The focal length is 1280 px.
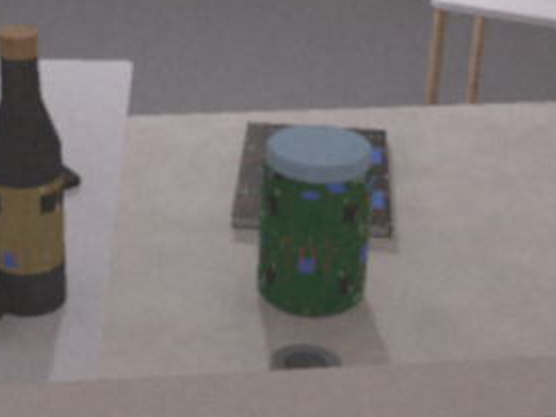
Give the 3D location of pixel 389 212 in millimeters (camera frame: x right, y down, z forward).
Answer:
(101, 3, 1178)

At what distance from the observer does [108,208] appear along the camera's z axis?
3.889ft

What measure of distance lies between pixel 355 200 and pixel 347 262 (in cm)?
5.4

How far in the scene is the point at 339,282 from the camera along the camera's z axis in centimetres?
102.0

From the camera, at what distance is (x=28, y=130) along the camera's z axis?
949 millimetres

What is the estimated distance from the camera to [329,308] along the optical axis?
1.028 m

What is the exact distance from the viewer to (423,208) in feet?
3.989

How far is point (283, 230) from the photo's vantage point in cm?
100.2

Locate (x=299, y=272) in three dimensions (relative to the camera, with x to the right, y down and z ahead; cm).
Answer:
(1.7, 5.0, 101.2)

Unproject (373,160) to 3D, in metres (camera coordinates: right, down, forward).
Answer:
(0.094, -0.047, 1.275)

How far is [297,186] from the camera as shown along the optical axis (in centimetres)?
98.1

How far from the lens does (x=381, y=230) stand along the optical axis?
1161 mm

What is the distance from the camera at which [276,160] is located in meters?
0.989
